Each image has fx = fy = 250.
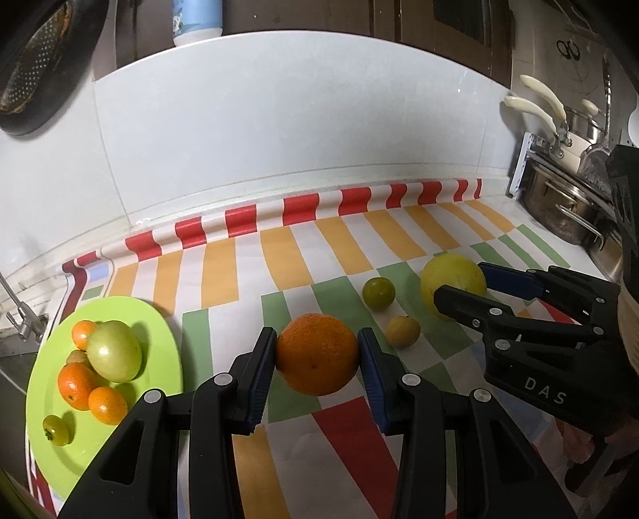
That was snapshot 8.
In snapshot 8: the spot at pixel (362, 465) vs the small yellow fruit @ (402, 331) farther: The small yellow fruit @ (402, 331).
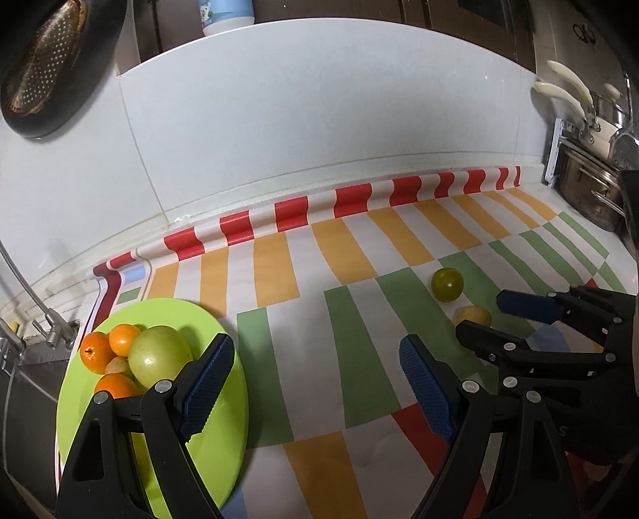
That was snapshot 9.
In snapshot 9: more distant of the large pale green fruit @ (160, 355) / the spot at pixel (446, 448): The large pale green fruit @ (160, 355).
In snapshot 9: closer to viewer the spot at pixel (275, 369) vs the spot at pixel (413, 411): The spot at pixel (413, 411).
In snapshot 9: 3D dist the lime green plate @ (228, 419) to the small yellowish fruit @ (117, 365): 109 millimeters.
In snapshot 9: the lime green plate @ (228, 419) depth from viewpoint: 122 millimeters.
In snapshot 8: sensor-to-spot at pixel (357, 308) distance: 211 millimeters.
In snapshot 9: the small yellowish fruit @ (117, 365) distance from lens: 138 millimeters.
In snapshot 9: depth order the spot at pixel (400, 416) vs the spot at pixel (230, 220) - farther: The spot at pixel (230, 220).
